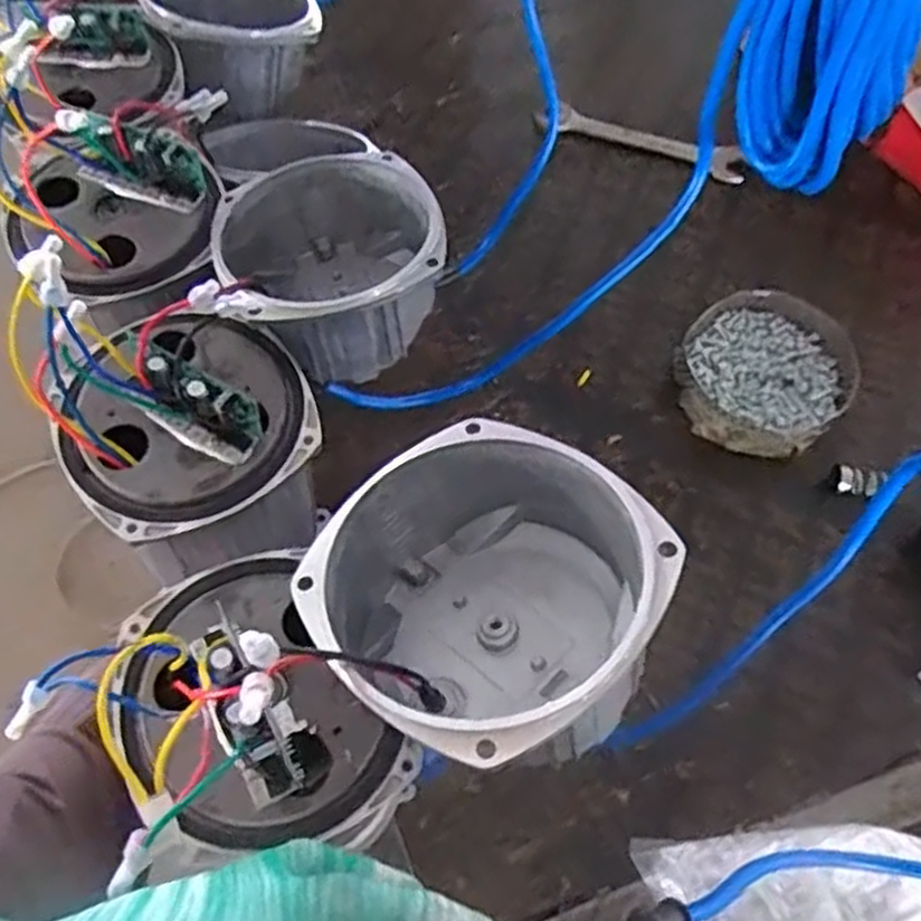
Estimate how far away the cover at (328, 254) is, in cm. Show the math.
Opposite edges: (211, 256), (447, 256)
Physical size ≈ 14.4 cm
Size in the image = 447 − 211 = 236 px
Focal length ≈ 830 px
Distance from the camera = focal length × physical size / size in the image = 830 × 14.4 / 236 = 50.6 cm
